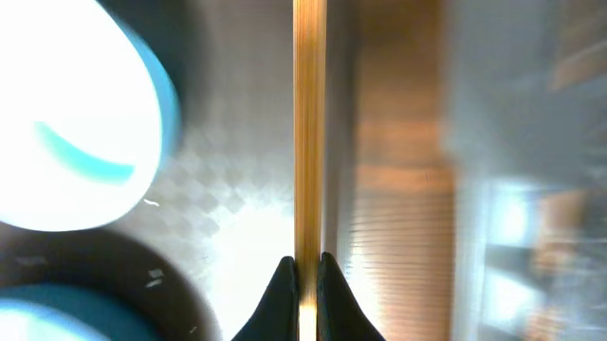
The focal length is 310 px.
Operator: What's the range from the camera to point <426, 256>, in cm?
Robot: 19.7 cm
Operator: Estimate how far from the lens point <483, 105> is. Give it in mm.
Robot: 172 mm
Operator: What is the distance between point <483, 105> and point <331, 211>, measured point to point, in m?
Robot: 0.107 m
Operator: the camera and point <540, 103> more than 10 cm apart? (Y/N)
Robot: Y
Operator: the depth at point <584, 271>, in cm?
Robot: 18.0 cm
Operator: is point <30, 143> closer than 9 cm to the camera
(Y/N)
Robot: N
